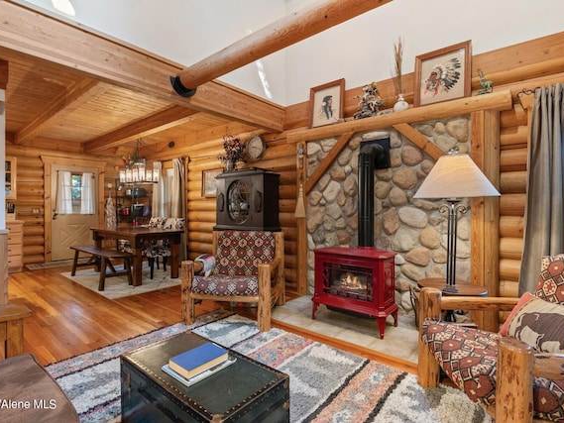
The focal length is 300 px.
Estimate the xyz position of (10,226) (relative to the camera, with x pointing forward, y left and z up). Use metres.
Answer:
(5.09, 4.74, -0.26)

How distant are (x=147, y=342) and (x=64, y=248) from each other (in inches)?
203

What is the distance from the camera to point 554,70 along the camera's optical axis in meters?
2.52

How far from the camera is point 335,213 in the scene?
364 centimetres

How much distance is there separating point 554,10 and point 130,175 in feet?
18.1

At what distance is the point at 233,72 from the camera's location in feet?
11.7

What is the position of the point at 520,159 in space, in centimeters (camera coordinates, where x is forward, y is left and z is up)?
(267, -207, 45)

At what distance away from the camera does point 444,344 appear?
62.1 inches

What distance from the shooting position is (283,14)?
4.08 m

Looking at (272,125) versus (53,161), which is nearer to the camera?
(272,125)

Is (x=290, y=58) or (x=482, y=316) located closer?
(x=482, y=316)

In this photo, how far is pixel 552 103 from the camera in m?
2.39

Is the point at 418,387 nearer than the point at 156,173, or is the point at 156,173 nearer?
the point at 418,387

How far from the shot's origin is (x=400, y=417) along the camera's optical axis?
1643mm

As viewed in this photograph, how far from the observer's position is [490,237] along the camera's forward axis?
2677mm

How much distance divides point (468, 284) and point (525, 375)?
4.81ft

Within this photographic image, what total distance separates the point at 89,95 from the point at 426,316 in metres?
3.92

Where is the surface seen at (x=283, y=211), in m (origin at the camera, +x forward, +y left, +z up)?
(4.39, -0.02, 0.00)

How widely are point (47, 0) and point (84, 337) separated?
269cm

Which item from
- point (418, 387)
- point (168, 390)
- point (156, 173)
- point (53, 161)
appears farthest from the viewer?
point (53, 161)

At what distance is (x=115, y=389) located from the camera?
72.2 inches

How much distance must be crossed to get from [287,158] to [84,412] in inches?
137

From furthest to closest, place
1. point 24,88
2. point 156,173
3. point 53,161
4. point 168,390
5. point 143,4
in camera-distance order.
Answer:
point 53,161 > point 156,173 > point 24,88 > point 143,4 > point 168,390
